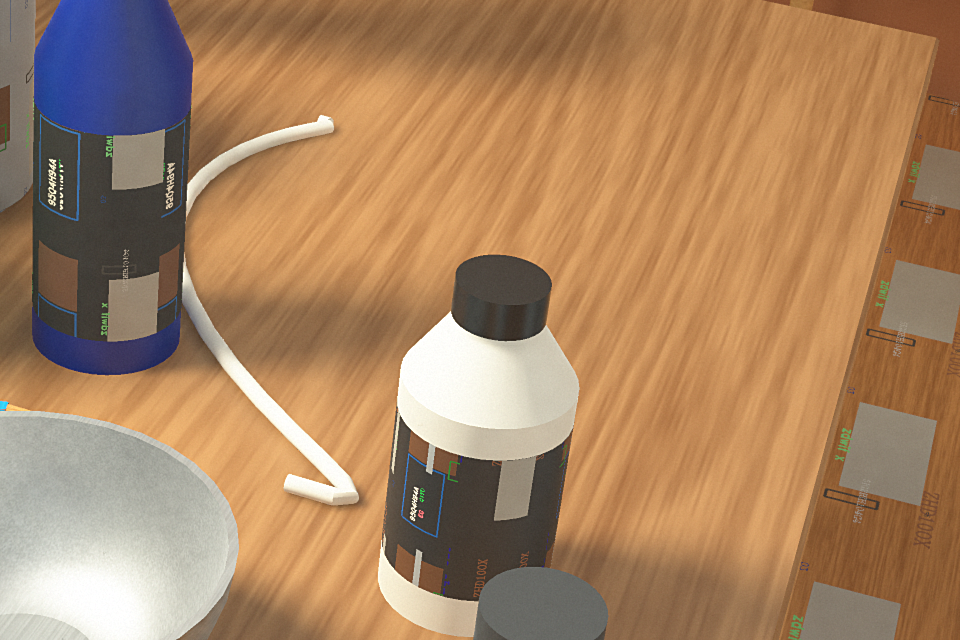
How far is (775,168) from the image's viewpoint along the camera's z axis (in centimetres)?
103.6

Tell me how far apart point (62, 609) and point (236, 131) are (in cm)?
34.8

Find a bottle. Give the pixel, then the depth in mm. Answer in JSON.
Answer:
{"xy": [477, 446], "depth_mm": 687}

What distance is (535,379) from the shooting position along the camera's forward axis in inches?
27.07

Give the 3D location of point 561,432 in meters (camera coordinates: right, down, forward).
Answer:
(0.025, 0.035, 0.698)

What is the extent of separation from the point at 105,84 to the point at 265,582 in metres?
0.180

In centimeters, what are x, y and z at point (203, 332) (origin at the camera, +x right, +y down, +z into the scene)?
(-10.6, 0.5, 85.4)

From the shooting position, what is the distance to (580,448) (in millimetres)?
825

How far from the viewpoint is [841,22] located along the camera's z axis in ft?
3.903

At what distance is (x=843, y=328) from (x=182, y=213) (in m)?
0.280

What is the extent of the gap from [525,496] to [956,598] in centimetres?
137.3

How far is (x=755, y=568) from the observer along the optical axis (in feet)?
2.541

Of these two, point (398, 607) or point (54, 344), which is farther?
point (54, 344)

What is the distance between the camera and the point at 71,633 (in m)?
0.700

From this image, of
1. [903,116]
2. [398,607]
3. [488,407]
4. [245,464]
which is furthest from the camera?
[903,116]

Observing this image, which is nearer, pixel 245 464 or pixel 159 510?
pixel 159 510

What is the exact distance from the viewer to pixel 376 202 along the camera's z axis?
3.168 feet

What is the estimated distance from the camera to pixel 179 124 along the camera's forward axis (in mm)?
793
